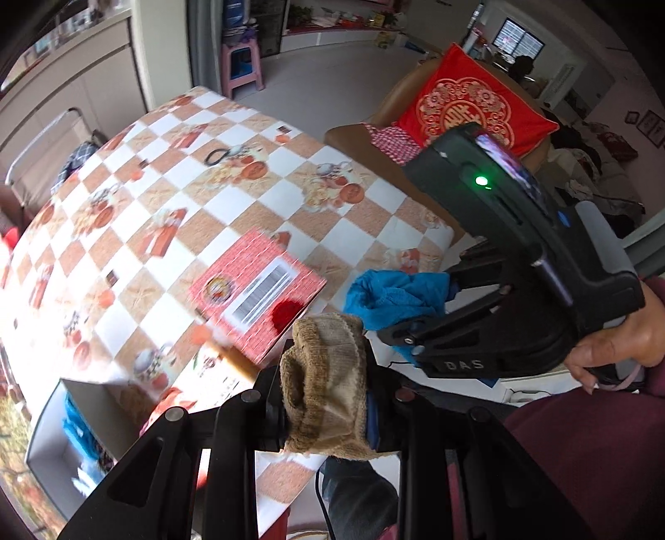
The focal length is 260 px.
The distance from the camera to the point at (144, 408) is 10 inches.
The estimated depth of the point at (369, 196) from the camera is 17 inches.
A straight line from the point at (369, 196) to the point at (311, 141) would be 7 inches long.
The point at (146, 406) and the point at (398, 208) are 20 inches apart.
The point at (311, 141) appears at a camera distance of 18 inches.
Seen from the camera, the point at (398, 208) lies at a depth of 17 inches.
